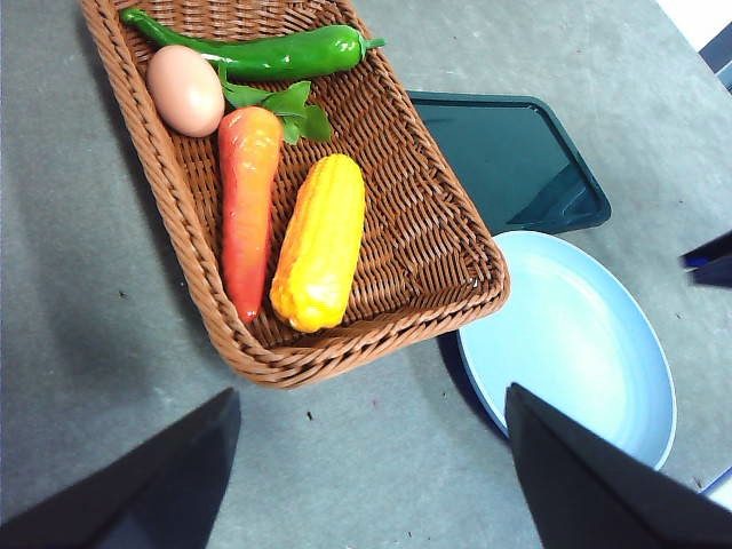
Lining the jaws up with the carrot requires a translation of 3.0 inches left and 0.2 inches up.
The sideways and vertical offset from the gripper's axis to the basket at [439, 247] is 1.8 inches right and 1.5 inches down.
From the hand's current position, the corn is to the left.
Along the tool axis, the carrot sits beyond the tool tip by 7.8 inches.
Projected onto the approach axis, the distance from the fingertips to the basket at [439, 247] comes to 9.5 inches.
